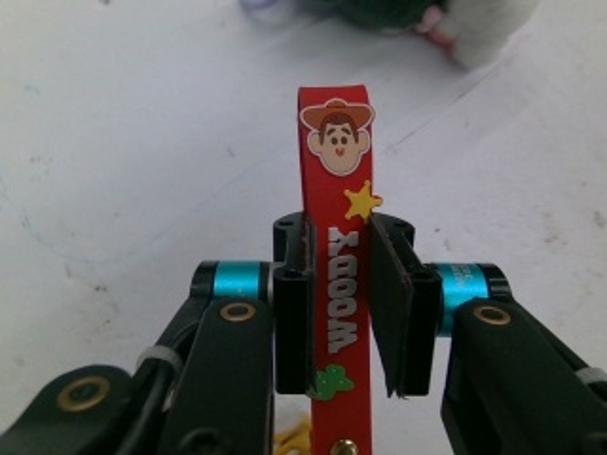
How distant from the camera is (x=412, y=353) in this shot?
0.252 ft

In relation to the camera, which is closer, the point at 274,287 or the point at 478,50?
the point at 274,287

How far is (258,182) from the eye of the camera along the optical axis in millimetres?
198

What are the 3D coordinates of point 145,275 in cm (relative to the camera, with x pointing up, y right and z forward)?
(-2.1, -7.0, 18.1)

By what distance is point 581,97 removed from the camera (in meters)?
0.24

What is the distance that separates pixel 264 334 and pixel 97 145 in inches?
6.43

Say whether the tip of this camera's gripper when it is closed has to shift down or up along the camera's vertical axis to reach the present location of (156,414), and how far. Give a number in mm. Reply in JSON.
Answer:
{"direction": "down", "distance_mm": 18}

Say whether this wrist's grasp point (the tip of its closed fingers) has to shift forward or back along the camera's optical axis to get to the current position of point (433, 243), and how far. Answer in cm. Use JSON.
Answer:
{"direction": "forward", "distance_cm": 9.2}

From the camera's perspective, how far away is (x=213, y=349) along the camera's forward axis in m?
0.06

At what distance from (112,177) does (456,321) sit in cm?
16.7

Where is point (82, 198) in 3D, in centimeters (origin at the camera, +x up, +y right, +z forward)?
(1.3, -9.9, 18.3)

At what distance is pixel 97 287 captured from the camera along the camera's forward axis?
17.6cm

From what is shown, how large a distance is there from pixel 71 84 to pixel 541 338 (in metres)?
0.21

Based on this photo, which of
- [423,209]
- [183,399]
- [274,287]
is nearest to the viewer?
[183,399]

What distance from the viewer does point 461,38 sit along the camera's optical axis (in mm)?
209

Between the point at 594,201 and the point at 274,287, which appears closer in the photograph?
the point at 274,287

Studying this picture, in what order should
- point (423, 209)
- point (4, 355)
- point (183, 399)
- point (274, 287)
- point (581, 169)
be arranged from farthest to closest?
point (581, 169), point (423, 209), point (4, 355), point (274, 287), point (183, 399)

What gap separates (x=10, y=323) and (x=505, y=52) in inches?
11.25

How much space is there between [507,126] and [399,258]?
0.18 meters

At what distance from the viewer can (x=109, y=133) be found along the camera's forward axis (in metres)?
0.19

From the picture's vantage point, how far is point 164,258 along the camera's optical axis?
0.602ft

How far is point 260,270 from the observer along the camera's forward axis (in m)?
0.09

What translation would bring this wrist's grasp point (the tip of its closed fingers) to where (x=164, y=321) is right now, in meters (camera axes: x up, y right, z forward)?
(-0.033, -0.069, 0.064)

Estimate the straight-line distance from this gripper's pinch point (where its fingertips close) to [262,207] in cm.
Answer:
8.8

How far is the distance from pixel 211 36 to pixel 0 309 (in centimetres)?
15.9

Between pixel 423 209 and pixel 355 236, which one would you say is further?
pixel 423 209

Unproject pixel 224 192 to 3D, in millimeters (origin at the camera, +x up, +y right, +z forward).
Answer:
(17, -37, 194)
